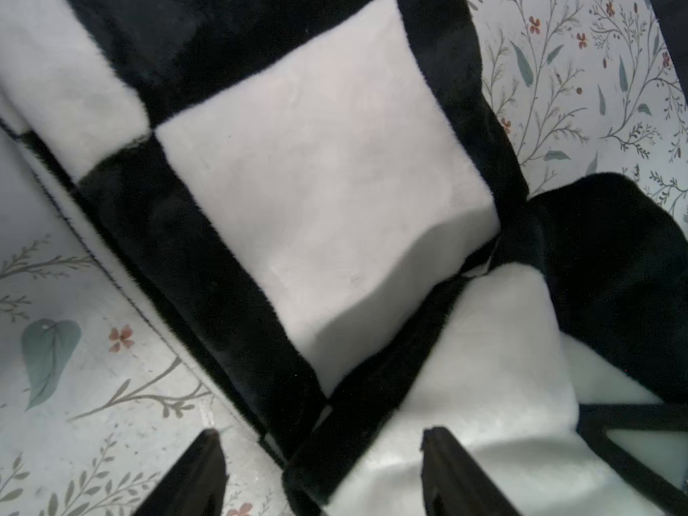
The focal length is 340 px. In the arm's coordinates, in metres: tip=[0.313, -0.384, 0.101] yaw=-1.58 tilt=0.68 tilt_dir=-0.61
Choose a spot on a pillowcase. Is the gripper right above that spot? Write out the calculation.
Pillowcase: pixel (318, 185)
Spot straight below the gripper: (254, 375)
Error right in the image ≈ 0.032 m
Error up in the image ≈ 0.088 m
Image right, in the arm's axes = (cos(yaw), sin(yaw)) = (cos(-1.58), sin(-1.58)) = (-0.009, -1.000)
Image up, in the arm's axes = (-sin(yaw), cos(yaw)) = (1.000, -0.009)
Move = error right × image right + error up × image up = 0.032 × (-0.009, -1.000) + 0.088 × (1.000, -0.009) = (0.088, -0.033) m
Target = tip + move = (0.313, -0.384) + (0.088, -0.033) = (0.401, -0.417) m
Distance to move = √(0.088² + (-0.033)²) = 0.094 m
Lined up (within 0.02 m)? 0.094 ≥ 0.02, so no
